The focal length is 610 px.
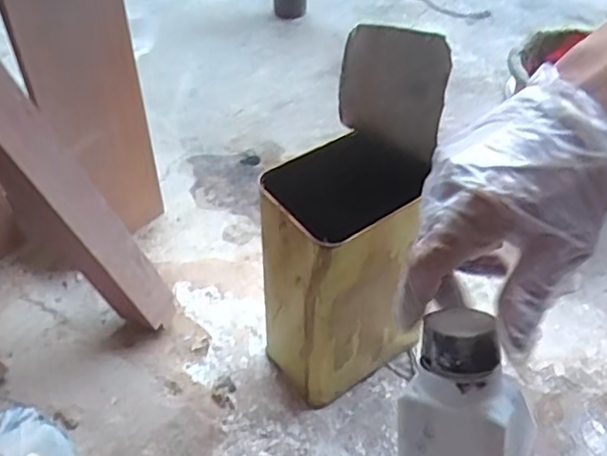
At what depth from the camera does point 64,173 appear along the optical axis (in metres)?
0.575

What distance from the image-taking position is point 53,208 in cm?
56.2

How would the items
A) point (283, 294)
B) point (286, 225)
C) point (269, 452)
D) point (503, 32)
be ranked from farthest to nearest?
1. point (503, 32)
2. point (269, 452)
3. point (283, 294)
4. point (286, 225)

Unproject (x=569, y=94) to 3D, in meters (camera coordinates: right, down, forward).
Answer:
(0.134, -0.067, 0.305)

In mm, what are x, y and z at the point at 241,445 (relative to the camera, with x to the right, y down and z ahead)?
(-63, 220, 611)

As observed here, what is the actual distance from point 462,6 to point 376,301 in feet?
2.852

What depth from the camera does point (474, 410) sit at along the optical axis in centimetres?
30.6

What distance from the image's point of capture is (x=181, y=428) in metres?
0.622

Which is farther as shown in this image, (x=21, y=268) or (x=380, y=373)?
(x=21, y=268)

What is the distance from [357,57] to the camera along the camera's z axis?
50.7 cm

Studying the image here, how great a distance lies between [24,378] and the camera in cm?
64.9

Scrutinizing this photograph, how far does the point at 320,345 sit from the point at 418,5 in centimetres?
89.6

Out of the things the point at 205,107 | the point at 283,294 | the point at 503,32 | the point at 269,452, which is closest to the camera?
the point at 283,294

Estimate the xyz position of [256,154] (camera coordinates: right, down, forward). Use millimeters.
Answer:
(-72, -113, 929)

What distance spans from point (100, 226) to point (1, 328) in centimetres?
21.2

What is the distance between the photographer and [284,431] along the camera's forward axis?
63.0cm

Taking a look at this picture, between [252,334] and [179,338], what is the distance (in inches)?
3.33

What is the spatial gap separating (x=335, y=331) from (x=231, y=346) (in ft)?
0.617

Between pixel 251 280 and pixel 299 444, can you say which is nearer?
pixel 299 444

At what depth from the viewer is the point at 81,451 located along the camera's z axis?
590 mm

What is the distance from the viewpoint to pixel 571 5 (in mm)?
1227

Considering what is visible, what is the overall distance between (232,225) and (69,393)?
30.1cm

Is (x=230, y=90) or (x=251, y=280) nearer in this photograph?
(x=251, y=280)
